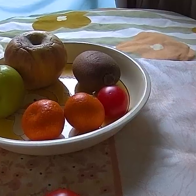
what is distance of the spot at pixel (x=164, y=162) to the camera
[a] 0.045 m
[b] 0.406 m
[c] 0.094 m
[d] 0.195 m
d
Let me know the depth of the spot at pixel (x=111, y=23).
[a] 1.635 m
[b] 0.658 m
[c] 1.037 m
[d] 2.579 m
c
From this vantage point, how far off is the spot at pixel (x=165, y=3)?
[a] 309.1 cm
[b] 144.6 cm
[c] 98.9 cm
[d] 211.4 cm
b
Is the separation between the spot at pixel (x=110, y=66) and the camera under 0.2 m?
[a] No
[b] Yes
a
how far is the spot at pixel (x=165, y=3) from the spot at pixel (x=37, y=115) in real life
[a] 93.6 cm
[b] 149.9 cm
b
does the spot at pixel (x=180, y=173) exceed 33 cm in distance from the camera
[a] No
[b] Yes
a
